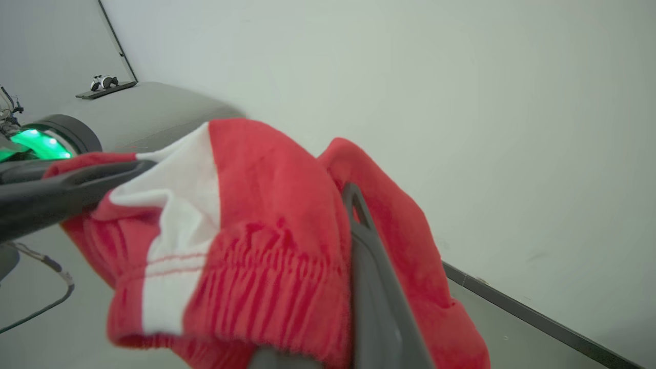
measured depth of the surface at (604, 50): 275 millimetres
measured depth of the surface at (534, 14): 311 millimetres
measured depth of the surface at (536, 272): 453 millimetres
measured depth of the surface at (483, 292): 574 millimetres
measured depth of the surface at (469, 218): 516 millimetres
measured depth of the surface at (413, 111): 487 millimetres
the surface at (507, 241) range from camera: 472 millimetres
